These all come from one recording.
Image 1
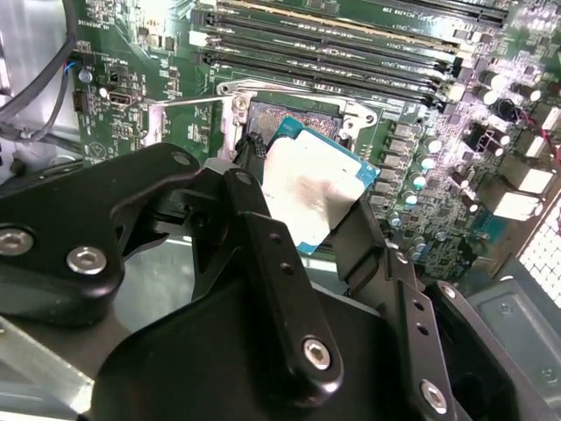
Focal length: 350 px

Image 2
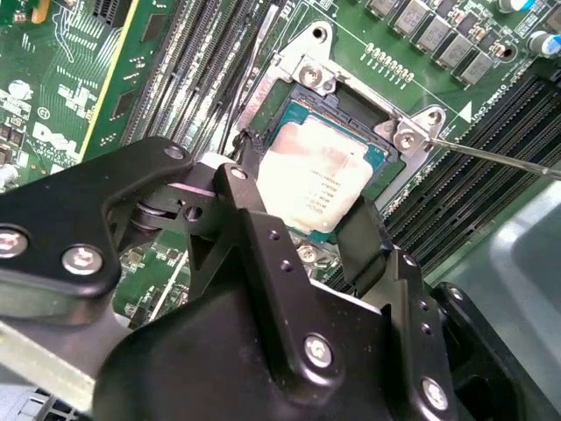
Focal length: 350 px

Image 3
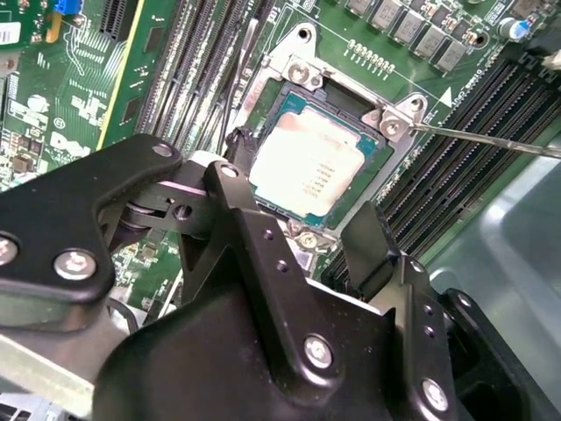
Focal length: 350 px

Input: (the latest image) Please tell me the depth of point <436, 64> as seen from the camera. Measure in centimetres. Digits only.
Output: 13.7
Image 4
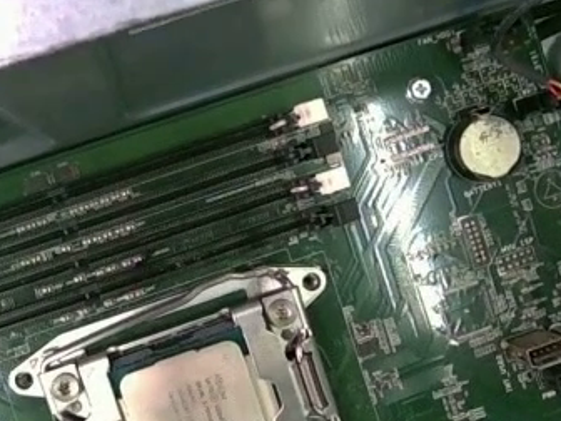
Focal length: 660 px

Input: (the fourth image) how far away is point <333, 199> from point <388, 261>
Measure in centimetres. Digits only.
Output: 3.0
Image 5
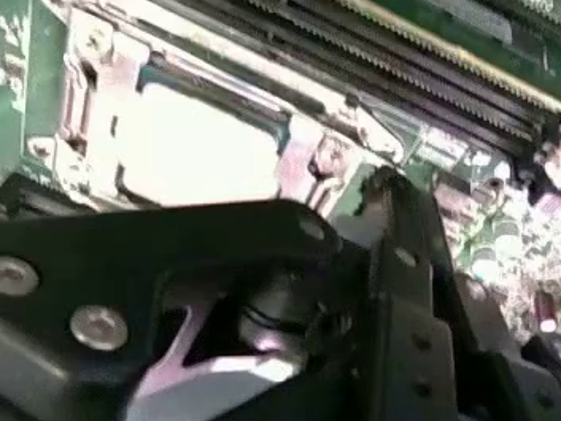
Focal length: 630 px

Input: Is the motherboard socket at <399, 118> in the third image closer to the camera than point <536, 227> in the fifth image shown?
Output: yes
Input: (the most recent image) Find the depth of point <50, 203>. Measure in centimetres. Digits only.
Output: 21.4
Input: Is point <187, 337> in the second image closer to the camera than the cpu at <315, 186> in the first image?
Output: yes
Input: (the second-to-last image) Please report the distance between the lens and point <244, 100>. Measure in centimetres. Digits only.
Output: 20.7
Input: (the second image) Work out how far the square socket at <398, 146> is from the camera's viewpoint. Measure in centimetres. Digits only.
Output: 14.2
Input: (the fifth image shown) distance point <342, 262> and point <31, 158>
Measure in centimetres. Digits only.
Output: 13.7
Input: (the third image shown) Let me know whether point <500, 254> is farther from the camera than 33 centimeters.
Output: no
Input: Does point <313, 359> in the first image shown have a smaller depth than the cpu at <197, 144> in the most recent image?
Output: yes
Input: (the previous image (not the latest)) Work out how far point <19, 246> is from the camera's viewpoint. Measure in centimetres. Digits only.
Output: 19.5
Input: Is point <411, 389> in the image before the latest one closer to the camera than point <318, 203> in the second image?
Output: no
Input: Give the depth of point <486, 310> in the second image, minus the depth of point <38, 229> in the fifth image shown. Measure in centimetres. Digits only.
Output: 6.3
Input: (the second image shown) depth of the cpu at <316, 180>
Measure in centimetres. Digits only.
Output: 14.6
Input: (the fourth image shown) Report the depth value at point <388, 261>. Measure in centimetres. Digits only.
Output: 21.9
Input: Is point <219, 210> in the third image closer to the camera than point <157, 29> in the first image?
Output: yes
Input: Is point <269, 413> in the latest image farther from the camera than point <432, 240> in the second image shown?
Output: no
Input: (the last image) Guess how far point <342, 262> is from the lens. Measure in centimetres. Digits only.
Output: 11.6
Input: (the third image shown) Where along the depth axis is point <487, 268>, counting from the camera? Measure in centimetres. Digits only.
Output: 15.9
